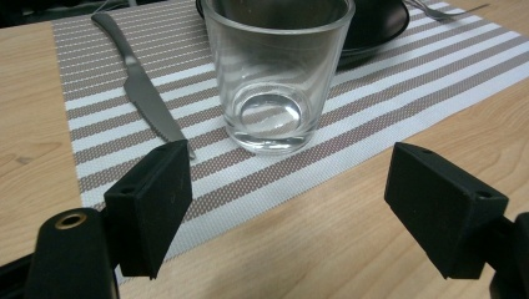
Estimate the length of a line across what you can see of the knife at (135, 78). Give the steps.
Physical size ≈ 2.0 cm
Endpoints: (124, 85), (145, 73)
Apparent size = sqrt((145 - 124)^2 + (85 - 73)^2) = 24 px
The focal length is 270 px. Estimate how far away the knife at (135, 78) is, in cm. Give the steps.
Distance from the camera = focal length * physical size / apparent size = 270 * 2.0 / 24 = 22.5 cm
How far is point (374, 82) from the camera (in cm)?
23.2
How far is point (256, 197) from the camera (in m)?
0.157
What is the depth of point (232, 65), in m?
0.128
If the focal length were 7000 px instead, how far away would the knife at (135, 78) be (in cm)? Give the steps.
Distance from the camera = focal length * physical size / apparent size = 7000 * 2.0 / 24 = 583.3 cm
